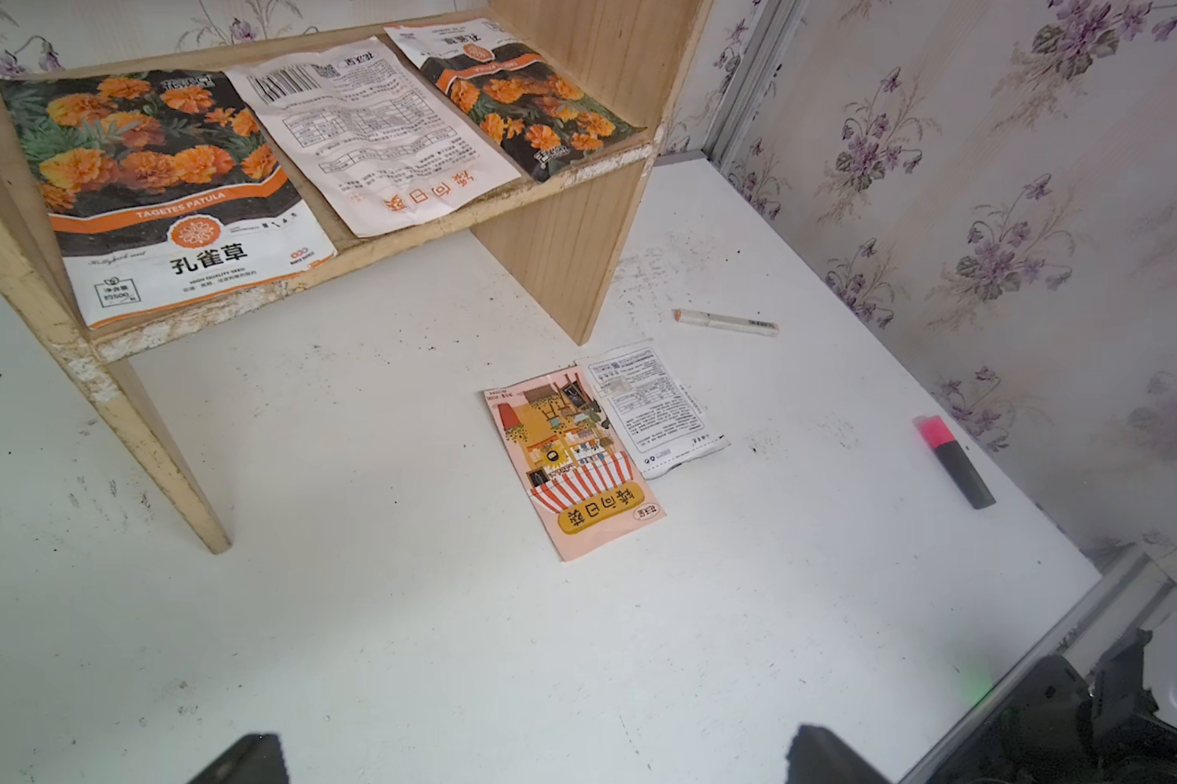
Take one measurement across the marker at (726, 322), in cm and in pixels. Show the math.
Real span ≈ 13.4 cm
Opposite edges: (674, 314), (778, 330)
Apparent span = √((778 − 674)² + (330 − 314)²) = 105 px
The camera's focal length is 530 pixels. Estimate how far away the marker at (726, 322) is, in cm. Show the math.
Distance from the camera = focal length × real span / apparent span = 530 × 13.4 / 105 = 67.6 cm
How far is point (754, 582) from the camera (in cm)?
47.7
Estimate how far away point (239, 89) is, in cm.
32.5
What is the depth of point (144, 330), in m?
0.235
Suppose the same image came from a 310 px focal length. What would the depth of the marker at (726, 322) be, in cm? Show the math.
Distance from the camera = focal length × real span / apparent span = 310 × 13.4 / 105 = 39.6 cm
